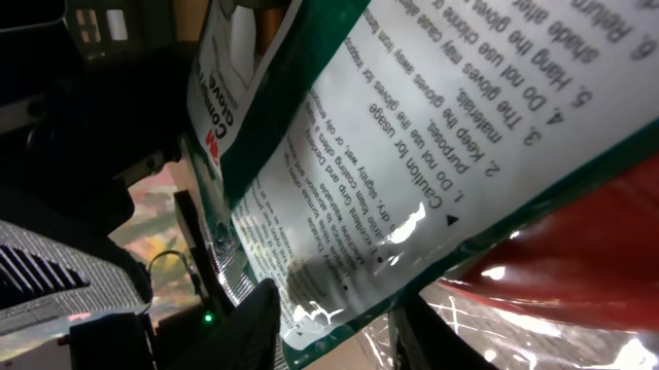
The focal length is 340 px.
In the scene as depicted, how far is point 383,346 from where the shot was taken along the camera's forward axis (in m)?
0.158

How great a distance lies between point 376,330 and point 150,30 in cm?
34.0

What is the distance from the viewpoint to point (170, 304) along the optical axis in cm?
41.9

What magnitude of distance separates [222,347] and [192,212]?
1.516ft

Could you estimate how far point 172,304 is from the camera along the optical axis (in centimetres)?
41.8

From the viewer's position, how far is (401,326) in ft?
0.246

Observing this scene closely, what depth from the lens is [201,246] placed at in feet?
1.463

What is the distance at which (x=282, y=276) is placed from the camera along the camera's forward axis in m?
0.115

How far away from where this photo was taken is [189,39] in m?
0.306

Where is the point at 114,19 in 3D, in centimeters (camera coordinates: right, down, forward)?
(-19.5, -15.1, 30.4)

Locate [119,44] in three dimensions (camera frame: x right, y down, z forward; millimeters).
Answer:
(-198, -133, 317)

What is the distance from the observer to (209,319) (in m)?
0.389

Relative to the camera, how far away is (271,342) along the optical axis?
0.084 metres

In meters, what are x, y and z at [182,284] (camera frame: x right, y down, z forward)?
(-0.189, 0.133, 0.438)

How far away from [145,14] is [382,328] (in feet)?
1.132

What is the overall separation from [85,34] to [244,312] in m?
0.341
